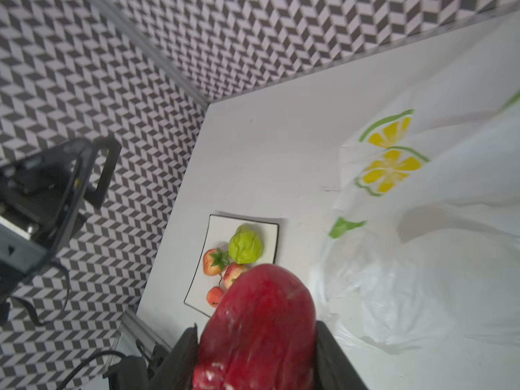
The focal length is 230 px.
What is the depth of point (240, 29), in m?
0.51
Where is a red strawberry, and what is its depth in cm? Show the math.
Pixel: (261, 324)
Edge pixels: (202, 333), (315, 333)
Size in the image = 315 - 202 = 113 px
True size ≈ 4.0 cm
Depth = focal length · true size / size in the image = 230 · 4.0 / 113 = 8.1 cm
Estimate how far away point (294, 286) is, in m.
0.09
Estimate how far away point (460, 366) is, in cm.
25.8
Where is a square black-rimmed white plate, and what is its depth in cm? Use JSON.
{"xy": [264, 225], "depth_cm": 47.2}
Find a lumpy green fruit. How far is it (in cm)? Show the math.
Pixel: (245, 244)
Edge pixels: (228, 252), (261, 238)
Size in the image = √((261 - 228)² + (252 - 238)²) = 36 px
True size ≈ 7.2 cm
Depth = focal length · true size / size in the image = 230 · 7.2 / 36 = 46.0 cm
